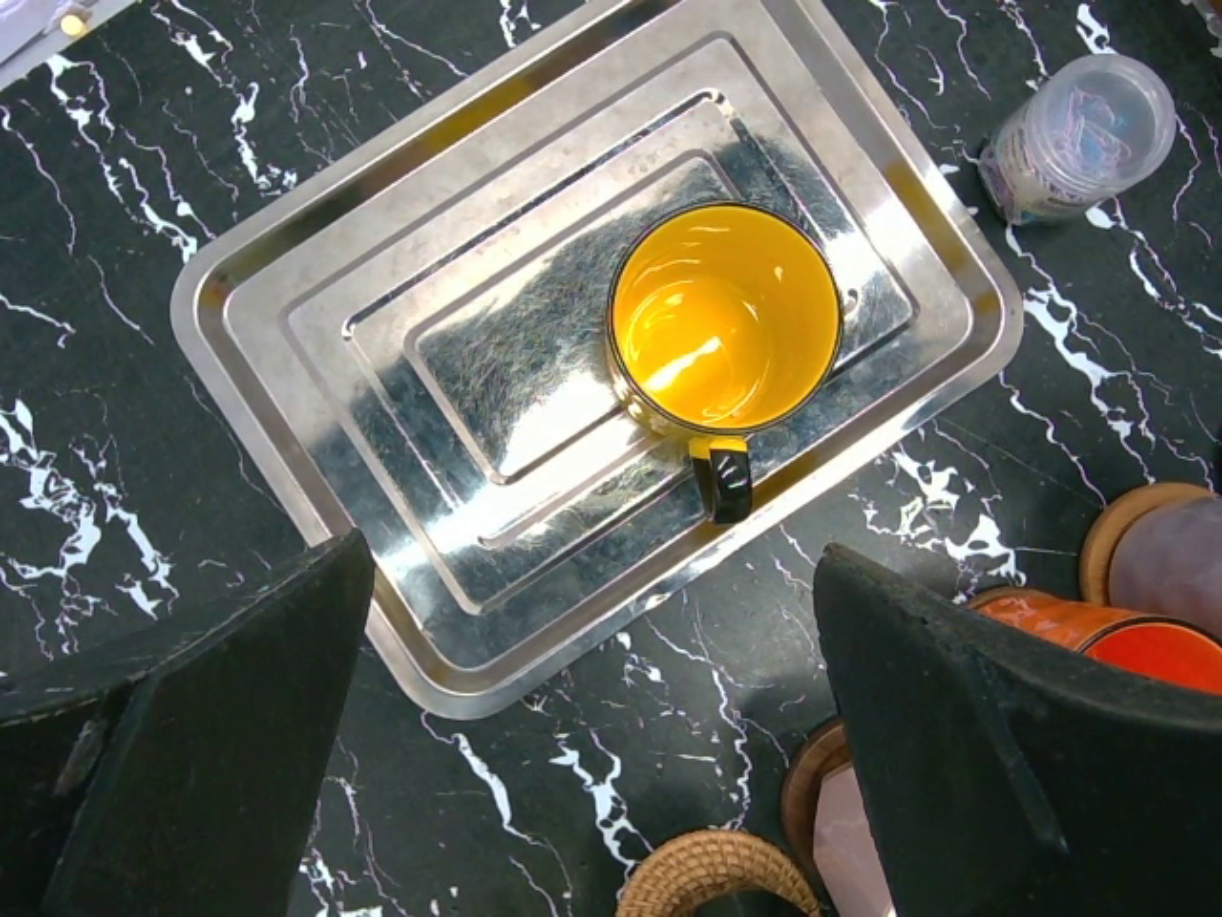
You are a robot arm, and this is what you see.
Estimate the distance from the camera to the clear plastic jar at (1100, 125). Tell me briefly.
Somewhere near 32.3 centimeters.
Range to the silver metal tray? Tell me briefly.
It's about 36.1 centimeters away.
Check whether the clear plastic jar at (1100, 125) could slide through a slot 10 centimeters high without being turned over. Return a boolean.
true
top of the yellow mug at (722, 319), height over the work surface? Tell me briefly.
It reaches 8.6 centimeters.
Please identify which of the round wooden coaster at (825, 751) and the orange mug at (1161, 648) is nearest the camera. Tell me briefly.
The nearer one is the orange mug.
